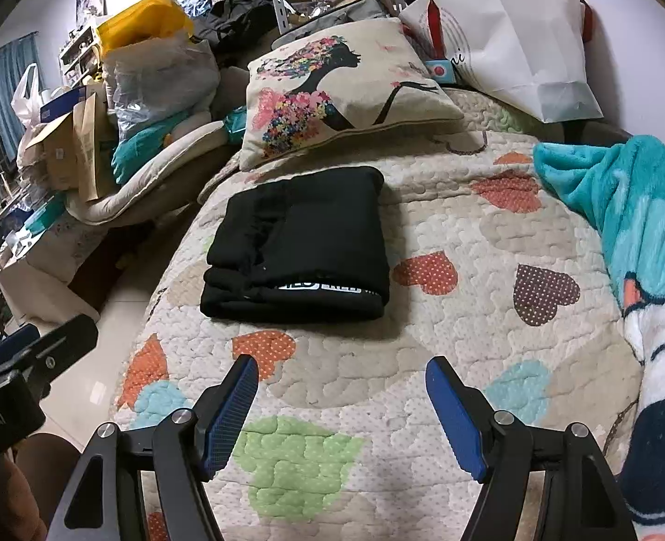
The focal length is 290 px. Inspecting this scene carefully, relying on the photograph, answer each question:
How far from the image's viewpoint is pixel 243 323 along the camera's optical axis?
10.43 inches

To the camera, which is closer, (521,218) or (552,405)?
(552,405)

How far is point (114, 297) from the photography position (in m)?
0.952

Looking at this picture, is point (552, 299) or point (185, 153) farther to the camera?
point (185, 153)

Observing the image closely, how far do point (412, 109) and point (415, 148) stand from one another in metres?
0.075

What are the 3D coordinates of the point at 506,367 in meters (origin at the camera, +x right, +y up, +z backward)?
(0.135, -0.074, -0.182)

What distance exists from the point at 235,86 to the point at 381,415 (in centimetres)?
95.8

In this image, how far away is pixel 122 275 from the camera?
104.5cm

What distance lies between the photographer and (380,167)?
42.1cm

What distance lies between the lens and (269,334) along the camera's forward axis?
252 mm

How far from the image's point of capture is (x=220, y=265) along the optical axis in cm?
26.4

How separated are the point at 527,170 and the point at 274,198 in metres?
0.340

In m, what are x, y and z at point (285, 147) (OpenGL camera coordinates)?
(-0.078, 0.203, -0.436)

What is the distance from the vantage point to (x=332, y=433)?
0.178 metres

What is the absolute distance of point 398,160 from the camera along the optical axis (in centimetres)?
42.4

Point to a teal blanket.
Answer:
(646,251)

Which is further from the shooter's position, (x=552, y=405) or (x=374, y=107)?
(x=374, y=107)

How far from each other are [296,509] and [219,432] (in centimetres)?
12.4
